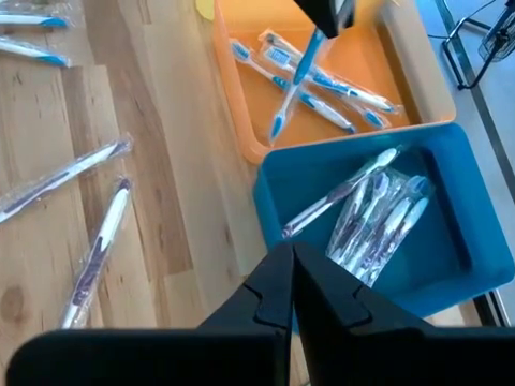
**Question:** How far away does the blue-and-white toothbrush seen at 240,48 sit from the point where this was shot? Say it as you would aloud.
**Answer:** Thirty-nine centimetres.

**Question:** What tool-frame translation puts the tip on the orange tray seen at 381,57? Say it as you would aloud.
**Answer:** Right: fifteen centimetres, up: six centimetres, forward: forty-one centimetres.

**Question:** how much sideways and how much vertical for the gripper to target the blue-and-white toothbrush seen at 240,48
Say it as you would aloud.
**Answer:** Left: four centimetres, up: seven centimetres.

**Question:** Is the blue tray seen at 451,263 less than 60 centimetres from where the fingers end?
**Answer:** Yes.

